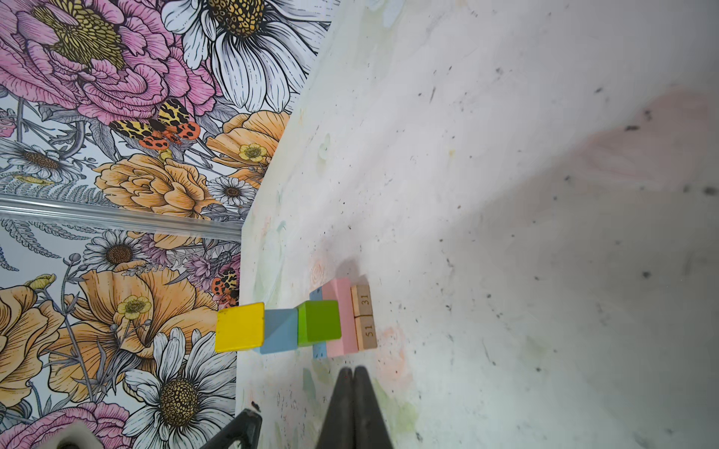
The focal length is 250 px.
Question: distance camera the tower at (303, 323)
Measure in mm. Format: JSON
Answer: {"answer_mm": 195}

Question: Distance from camera to the point at (252, 206) minus distance to the point at (512, 183): what is it? Measure in mm. Format: JSON
Answer: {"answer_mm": 599}

Question: nearer the camera? the point at (87, 74) or the point at (456, 250)
Format: JSON
Answer: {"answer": "point at (456, 250)"}

Question: what is distance of the point at (420, 122) to the camera
Measure in mm. Format: JSON
Answer: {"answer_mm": 194}

Question: Out of the point at (522, 129) and the point at (397, 158), which is closer in? Format: JSON
Answer: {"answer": "point at (522, 129)"}

Question: If you stretched a string from the point at (456, 250) straight to the tower at (303, 323), how long would it be? Measure in mm. Format: JSON
Answer: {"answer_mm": 122}

Question: The point at (397, 158) is how far from the point at (252, 206)? Measure in mm. Format: JSON
Answer: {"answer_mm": 615}

